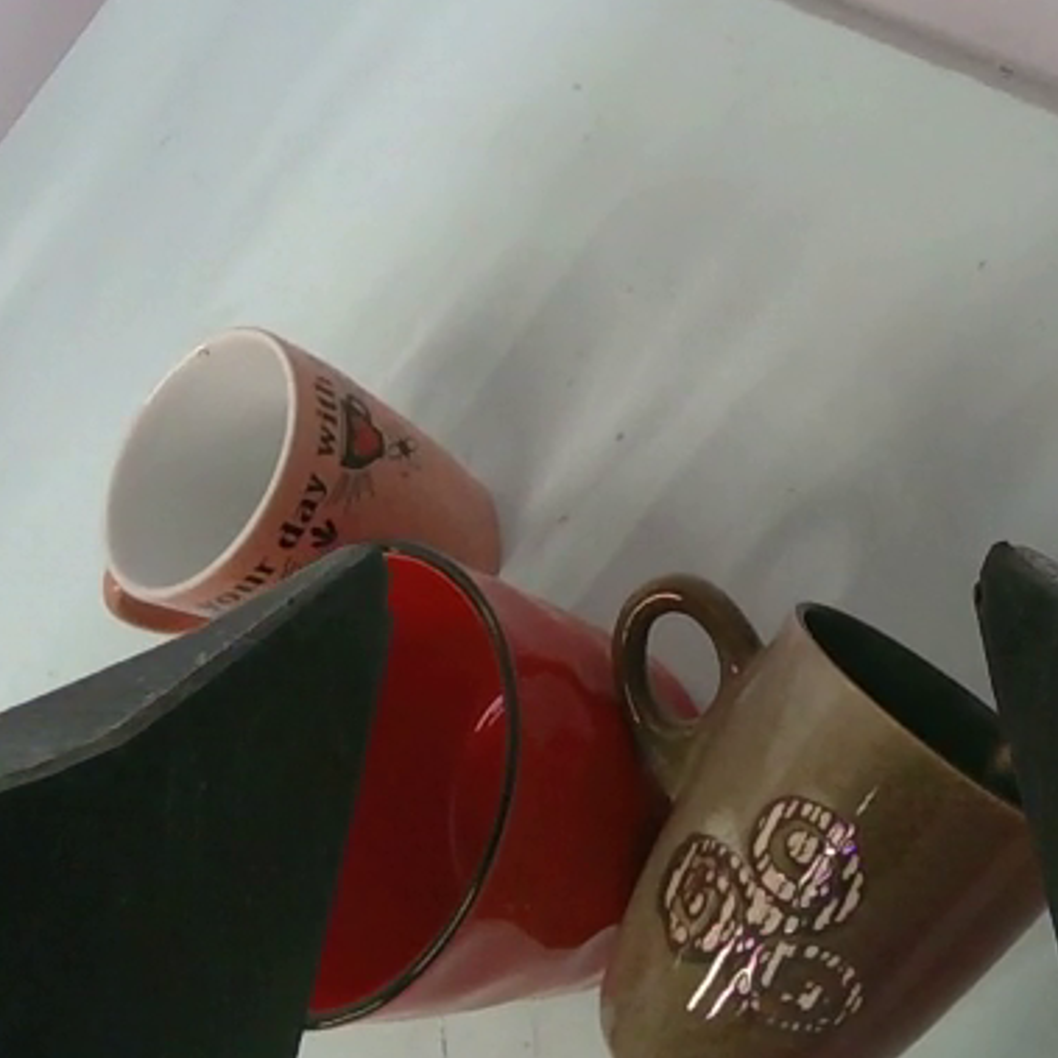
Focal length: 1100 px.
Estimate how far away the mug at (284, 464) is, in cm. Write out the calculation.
Physical size ≈ 8.0 cm
Edges: (107, 499), (425, 438)
Size in the image = √((425 − 107)² + (499 − 438)²) = 324 px
Depth = focal length × physical size ÷ size in the image = 1100 × 8.0 ÷ 324 = 27.2 cm
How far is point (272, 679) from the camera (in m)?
0.11
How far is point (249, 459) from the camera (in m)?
0.28
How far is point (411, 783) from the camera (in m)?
0.26
